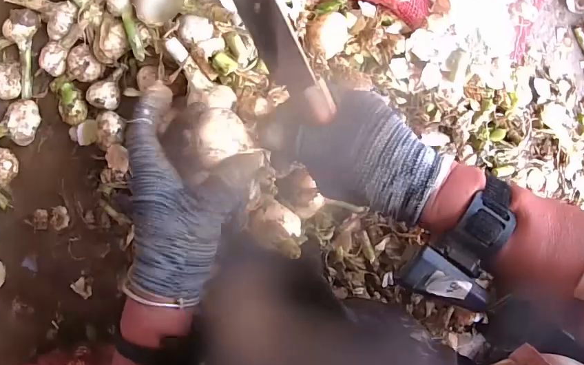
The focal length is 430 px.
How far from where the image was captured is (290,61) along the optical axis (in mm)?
277

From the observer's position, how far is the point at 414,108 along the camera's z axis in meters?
0.533

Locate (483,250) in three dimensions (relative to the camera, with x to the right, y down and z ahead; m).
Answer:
(0.130, 0.045, 0.265)

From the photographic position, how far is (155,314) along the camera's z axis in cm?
28.2

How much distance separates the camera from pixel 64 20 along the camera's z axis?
1.496 ft

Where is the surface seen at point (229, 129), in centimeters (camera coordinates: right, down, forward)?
(-4.4, -3.7, 29.4)

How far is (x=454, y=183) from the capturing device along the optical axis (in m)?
0.269

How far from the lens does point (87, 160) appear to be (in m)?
0.534

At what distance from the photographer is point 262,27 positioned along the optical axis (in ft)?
0.904

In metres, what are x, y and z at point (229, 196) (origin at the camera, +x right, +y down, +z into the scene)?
(-0.043, 0.009, 0.289)

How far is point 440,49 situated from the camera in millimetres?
509

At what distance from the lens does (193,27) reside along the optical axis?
1.405ft
